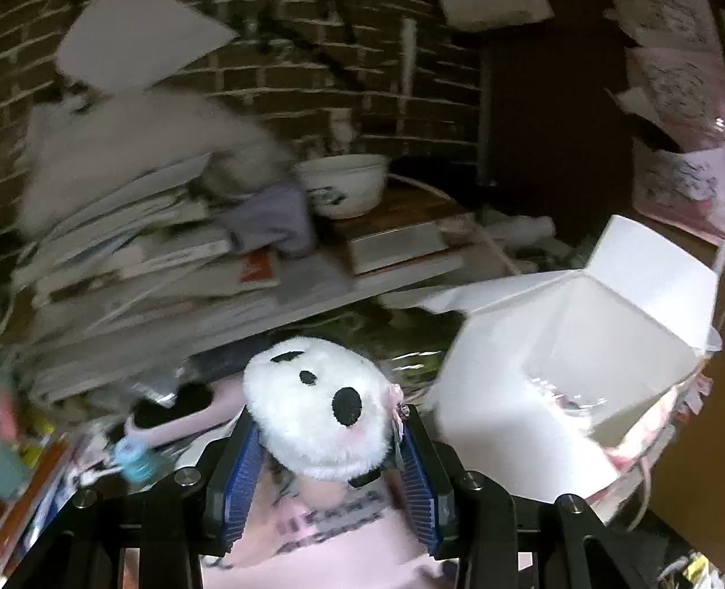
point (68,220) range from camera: 30.0 centimeters
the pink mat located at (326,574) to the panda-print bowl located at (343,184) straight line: 36.3 centimeters
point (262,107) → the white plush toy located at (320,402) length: 60.6 centimeters
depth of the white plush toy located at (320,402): 10.3 centimeters
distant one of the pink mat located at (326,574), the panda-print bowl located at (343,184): the panda-print bowl
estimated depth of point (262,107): 55.3 centimeters
